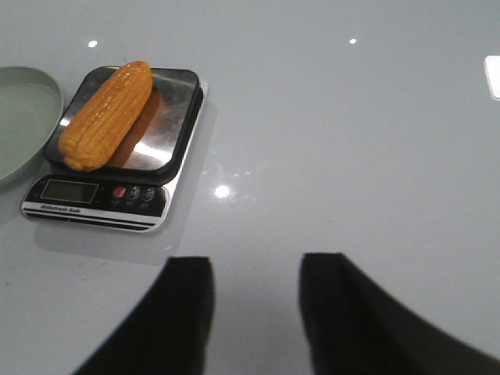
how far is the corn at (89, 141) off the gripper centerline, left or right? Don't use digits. Fourteen centimetres left
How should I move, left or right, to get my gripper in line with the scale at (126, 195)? Left
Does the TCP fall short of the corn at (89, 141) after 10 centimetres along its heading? Yes
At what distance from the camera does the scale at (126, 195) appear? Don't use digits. Thirty-six centimetres
